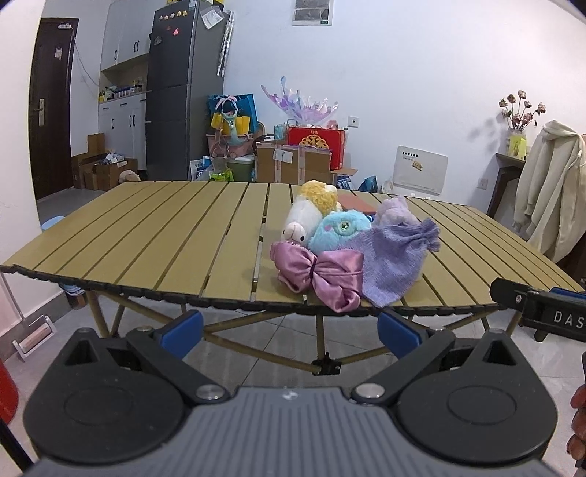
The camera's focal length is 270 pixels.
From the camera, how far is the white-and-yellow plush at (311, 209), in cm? The distance between the lens and the white-and-yellow plush at (311, 209) is 38.0 cm.
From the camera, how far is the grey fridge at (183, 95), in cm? The distance between the lens and the grey fridge at (183, 95) is 185.3 cm.
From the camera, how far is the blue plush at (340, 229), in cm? The distance between the lens and the blue plush at (340, 229) is 34.9 cm.
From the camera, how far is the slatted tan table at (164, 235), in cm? The distance between the lens and the slatted tan table at (164, 235) is 42.7 cm.
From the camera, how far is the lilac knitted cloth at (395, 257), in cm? The distance between the lens and the lilac knitted cloth at (395, 257) is 32.4 cm.
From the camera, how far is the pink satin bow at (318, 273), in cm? The distance between the lens and the pink satin bow at (318, 273) is 29.0 cm.
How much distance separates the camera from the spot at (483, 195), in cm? Seen from the camera, the spot at (483, 195) lies at a depth of 188.6 cm.
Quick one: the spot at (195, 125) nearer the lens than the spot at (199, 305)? no
